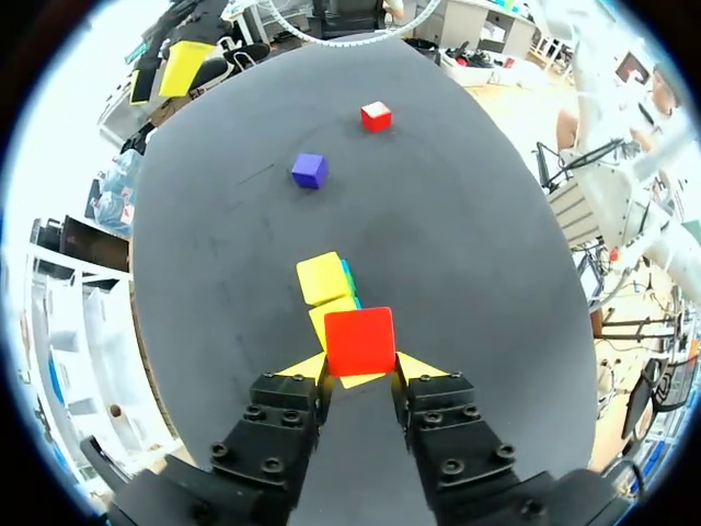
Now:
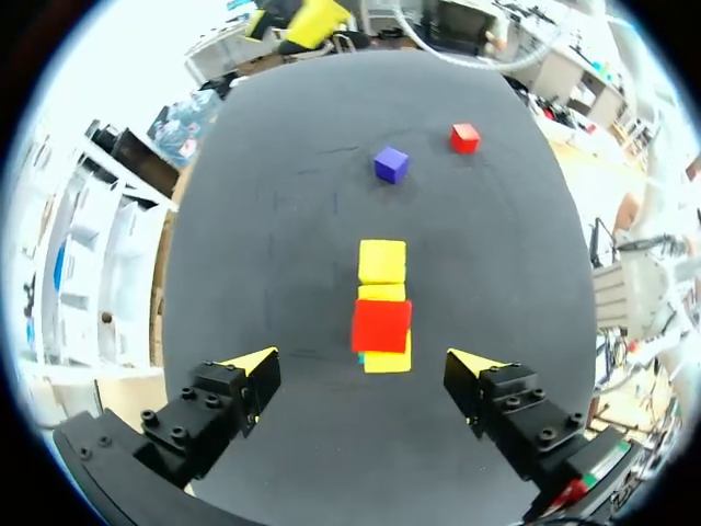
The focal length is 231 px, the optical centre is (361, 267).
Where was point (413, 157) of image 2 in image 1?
[329, 154]
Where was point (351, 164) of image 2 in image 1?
[272, 184]
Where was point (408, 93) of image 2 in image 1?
[310, 91]
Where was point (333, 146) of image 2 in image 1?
[251, 171]
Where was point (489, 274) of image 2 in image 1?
[441, 243]
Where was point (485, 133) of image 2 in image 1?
[397, 104]
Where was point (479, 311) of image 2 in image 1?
[444, 283]
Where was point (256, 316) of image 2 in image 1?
[237, 362]
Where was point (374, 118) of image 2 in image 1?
[282, 129]
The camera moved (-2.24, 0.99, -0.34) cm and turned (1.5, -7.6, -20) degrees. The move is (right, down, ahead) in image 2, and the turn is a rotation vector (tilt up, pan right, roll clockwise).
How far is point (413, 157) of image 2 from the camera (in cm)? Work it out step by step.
Match in image 1: (329, 154)
Lens distortion: too large to triangulate
Depth by eye: about 28.3 cm
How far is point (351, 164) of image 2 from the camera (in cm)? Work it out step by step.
Match in image 1: (272, 184)
Lens distortion: too large to triangulate
Depth by eye: about 28.9 cm
